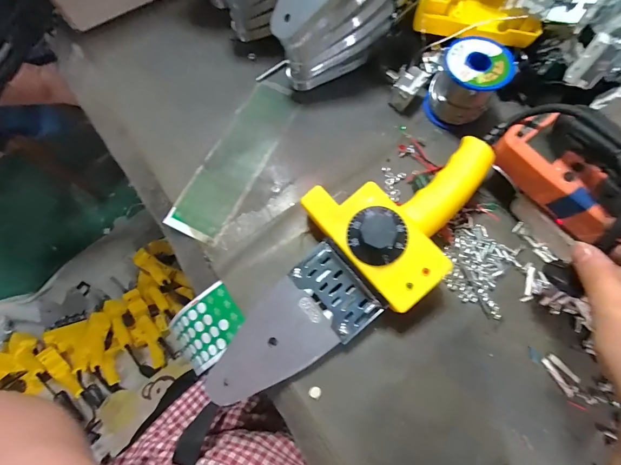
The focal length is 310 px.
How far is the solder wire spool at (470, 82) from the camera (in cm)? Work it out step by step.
Edge pixels: (496, 42), (430, 121)
True size parallel to the image plane ≈ 10.8 cm
Apparent size = √((496 − 430)² + (121 − 42)²) = 103 px
Depth = focal length × true size ÷ apparent size = 310 × 10.8 ÷ 103 = 32.5 cm
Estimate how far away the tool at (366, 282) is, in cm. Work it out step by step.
Edge pixels: (209, 397), (491, 147)
True size parallel to the image plane ≈ 32.8 cm
Apparent size = √((491 − 209)² + (397 − 147)²) = 377 px
Depth = focal length × true size ÷ apparent size = 310 × 32.8 ÷ 377 = 27.0 cm
